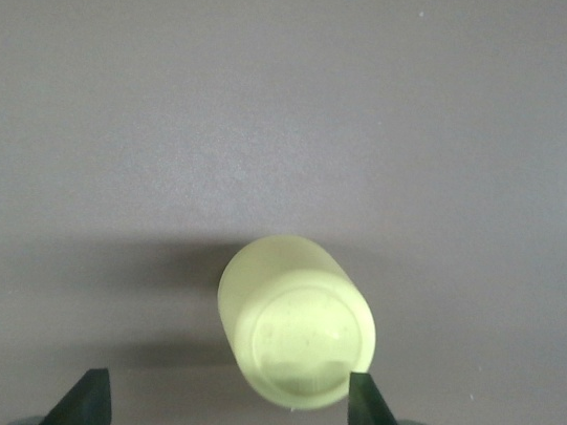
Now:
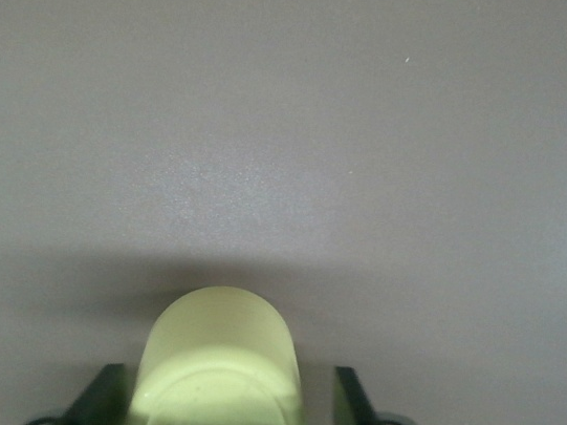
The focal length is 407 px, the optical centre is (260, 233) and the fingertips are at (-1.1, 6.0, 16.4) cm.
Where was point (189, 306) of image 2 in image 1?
[260, 250]
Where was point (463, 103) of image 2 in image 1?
[476, 48]
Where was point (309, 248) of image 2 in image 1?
[349, 193]
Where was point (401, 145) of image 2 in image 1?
[423, 93]
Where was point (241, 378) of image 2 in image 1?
[322, 292]
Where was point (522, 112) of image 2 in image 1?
[530, 50]
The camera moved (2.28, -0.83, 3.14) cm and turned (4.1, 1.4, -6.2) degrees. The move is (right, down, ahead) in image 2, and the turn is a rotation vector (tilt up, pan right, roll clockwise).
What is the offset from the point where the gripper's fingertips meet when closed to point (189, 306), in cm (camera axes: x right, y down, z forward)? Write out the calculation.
Match in image 1: (260, 250)
Lens distortion: small
Corrected for the turn = (260, 250) rotated by (-4.1, -1.4, 6.2) degrees = (247, 279)
Parallax in x = 247 - 189 = 58 px
Pixels from centre = 247 - 260 = -13 px
Depth = (focal length · move right - pixels from centre · move ahead) / parallax = (407 · 2.28 - (-13) · 3.14) / 58 = (927.96 - (-40.82)) / 58 = 968.78 / 58 = 16.7 cm
Right of the camera = (x - centre x) · depth / focal length = (189 - 260) · 16.7 / 407 = -2.9 cm
Down from the camera = (y - centre y) · depth / focal length = (306 - 233) · 16.7 / 407 = 3.0 cm
From the fingertips = (right, down, depth) - fingertips = (-2.9, 3.0, 16.7) - (-1.1, 6.0, 16.4) = (-1.8, -3.0, 0.3) cm
Between the fingers? no
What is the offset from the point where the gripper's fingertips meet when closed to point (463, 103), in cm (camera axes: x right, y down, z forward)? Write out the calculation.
Match in image 1: (476, 48)
Lens distortion: small, but there's too little parallax to triangulate reliably
Depth by eye ≈ 21.9 cm
Right of the camera ≈ 11.1 cm
Down from the camera ≈ -7.1 cm
From the fingertips = (right, down, depth) - fingertips = (11.1, -7.1, 21.9) - (-1.1, 6.0, 16.4) = (12.2, -13.1, 5.5) cm
Between the fingers? no
